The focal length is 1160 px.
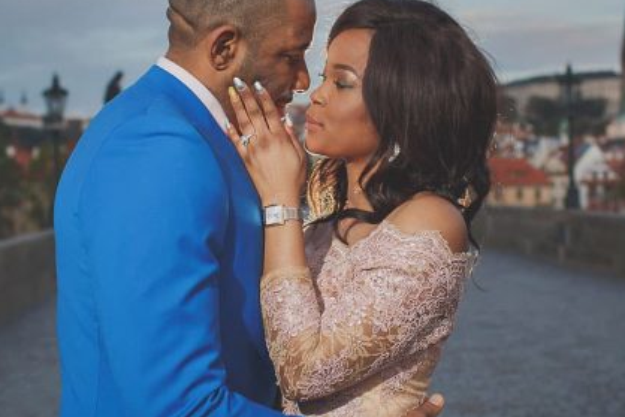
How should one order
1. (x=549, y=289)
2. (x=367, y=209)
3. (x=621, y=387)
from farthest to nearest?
(x=549, y=289)
(x=621, y=387)
(x=367, y=209)

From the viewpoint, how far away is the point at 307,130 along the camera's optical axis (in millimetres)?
2242

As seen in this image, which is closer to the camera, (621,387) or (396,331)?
(396,331)

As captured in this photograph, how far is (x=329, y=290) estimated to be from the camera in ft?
6.98

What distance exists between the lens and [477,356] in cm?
1040

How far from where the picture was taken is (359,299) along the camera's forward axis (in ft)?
6.50

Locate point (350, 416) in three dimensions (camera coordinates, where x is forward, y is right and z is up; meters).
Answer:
(2.12, 0.07, -0.37)

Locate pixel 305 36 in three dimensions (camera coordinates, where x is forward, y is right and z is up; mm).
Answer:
(1901, -11, 283)

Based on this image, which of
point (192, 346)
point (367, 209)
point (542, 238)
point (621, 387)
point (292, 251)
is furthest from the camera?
point (542, 238)

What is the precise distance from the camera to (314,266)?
2.25m

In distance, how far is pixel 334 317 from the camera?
1.98m

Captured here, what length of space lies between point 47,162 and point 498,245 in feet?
34.2

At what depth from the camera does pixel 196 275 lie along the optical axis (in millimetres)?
1611

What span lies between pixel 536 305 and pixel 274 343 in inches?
507

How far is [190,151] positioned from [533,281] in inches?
653

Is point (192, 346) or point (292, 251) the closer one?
point (192, 346)

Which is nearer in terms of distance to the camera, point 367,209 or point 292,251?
point 292,251

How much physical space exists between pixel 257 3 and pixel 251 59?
0.10 m

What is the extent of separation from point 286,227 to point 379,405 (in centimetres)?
40

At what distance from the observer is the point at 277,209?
1.94 metres

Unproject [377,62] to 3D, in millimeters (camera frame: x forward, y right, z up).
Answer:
(2118, 119, 269)

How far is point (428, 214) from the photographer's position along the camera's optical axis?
2086mm

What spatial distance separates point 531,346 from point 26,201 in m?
28.0
